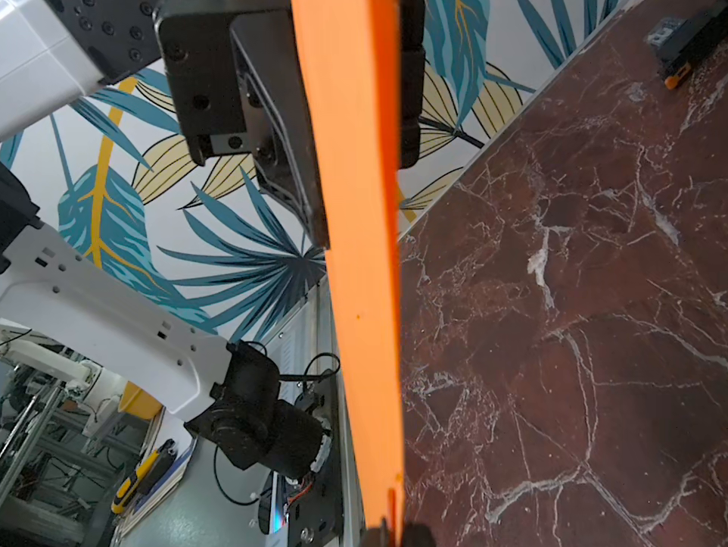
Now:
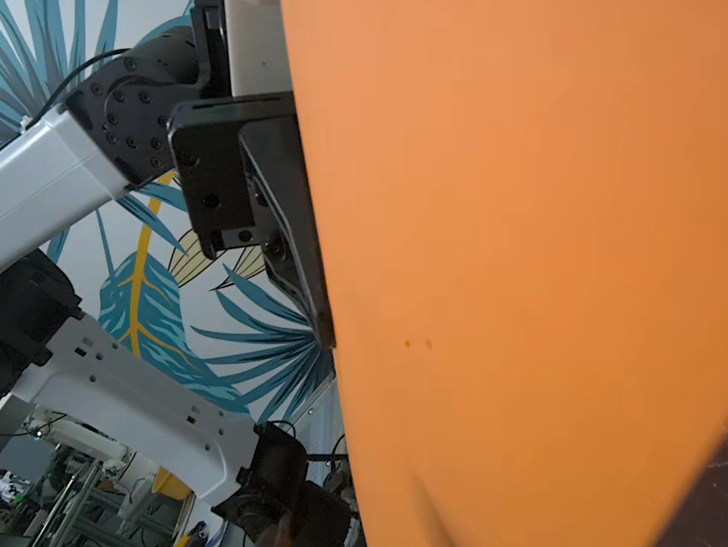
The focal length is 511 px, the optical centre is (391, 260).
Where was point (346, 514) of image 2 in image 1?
[318, 431]
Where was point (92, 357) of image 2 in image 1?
[54, 268]
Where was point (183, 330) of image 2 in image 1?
[149, 250]
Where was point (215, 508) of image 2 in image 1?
[187, 423]
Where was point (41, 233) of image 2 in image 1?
out of view
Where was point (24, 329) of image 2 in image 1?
out of view
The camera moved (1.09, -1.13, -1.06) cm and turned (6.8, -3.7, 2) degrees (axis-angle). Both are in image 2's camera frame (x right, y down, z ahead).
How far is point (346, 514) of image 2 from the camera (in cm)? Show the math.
Match in image 1: (318, 431)
Lens distortion: small, but non-square pixels can throw off triangulation
Depth ≈ 52.7 cm
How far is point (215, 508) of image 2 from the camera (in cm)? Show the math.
Match in image 1: (187, 423)
Lens distortion: small, but non-square pixels can throw off triangulation
Depth ≈ 46.7 cm
